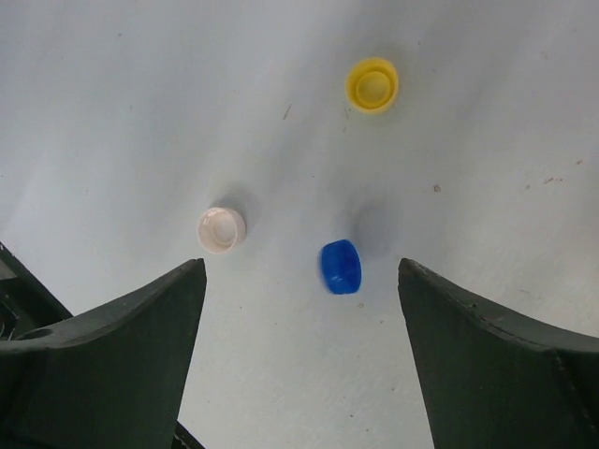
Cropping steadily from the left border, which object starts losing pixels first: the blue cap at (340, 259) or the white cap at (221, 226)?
The white cap

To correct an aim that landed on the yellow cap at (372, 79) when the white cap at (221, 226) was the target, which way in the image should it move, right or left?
Left

